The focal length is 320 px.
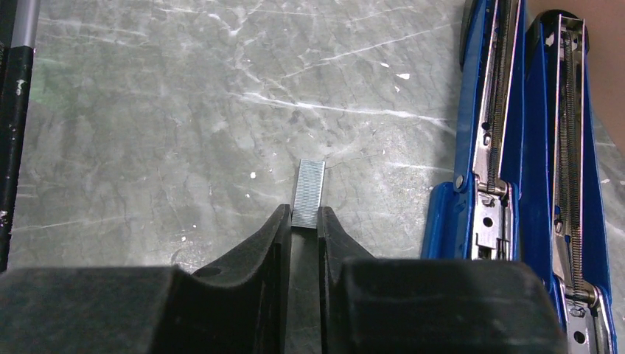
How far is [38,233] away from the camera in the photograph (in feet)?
0.496

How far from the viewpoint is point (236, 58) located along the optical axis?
0.187 metres

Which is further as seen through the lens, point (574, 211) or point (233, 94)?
point (233, 94)

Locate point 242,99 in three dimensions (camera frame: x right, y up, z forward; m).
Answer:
(-0.042, 0.042, 0.177)

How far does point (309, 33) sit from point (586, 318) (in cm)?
18.9

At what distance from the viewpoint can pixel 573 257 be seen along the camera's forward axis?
12.5 centimetres

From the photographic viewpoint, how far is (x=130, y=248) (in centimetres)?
14.9

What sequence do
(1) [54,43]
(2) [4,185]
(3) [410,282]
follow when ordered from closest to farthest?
(3) [410,282], (2) [4,185], (1) [54,43]

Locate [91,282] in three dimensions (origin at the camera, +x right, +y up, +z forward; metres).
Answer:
(-0.024, -0.011, 0.033)

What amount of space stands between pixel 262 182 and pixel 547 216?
0.127 metres

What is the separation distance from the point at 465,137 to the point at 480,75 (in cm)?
3.4

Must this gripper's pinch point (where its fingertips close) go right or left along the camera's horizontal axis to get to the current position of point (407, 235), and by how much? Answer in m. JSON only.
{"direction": "right", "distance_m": 0.048}

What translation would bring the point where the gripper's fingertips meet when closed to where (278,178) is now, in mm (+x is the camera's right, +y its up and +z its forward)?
(-14, 17, 12)

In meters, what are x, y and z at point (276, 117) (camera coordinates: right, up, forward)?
(-0.023, 0.031, 0.173)

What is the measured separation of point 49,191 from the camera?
0.521 ft

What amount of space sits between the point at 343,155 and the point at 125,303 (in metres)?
0.140

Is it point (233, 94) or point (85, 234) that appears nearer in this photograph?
point (85, 234)

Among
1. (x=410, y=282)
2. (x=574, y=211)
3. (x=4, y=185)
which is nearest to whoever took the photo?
(x=410, y=282)

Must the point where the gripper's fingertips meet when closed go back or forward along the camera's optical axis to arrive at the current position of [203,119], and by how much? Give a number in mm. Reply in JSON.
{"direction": "forward", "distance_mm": 23}

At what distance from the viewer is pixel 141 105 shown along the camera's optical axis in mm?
176

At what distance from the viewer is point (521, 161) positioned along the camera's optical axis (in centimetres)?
13.7

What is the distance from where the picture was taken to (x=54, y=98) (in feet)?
0.581

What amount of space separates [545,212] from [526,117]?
49mm

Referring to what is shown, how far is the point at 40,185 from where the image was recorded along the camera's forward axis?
16.0 cm

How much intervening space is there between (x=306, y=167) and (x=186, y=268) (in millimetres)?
74

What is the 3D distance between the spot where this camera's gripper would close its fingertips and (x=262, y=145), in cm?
4.6

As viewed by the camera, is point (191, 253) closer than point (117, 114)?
Yes
